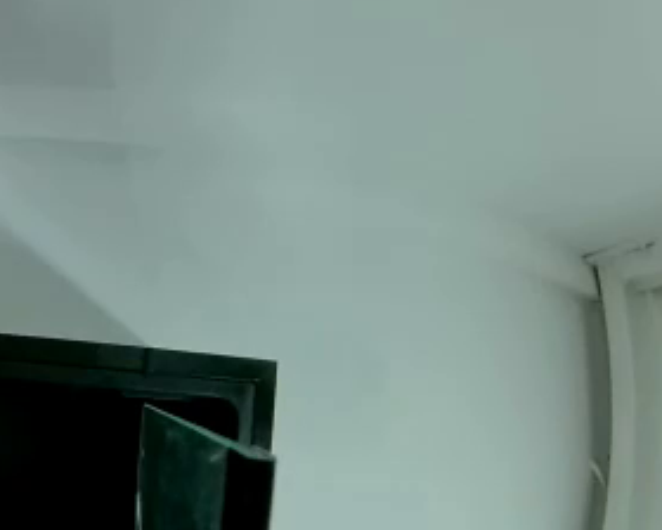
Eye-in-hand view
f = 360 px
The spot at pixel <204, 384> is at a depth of 25.7 centimeters.
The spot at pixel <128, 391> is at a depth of 22.8 centimeters.
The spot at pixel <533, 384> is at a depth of 123.8 centimeters.
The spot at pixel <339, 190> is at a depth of 96.8 centimeters.
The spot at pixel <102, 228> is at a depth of 62.1 centimeters.
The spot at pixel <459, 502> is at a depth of 90.7 centimeters.
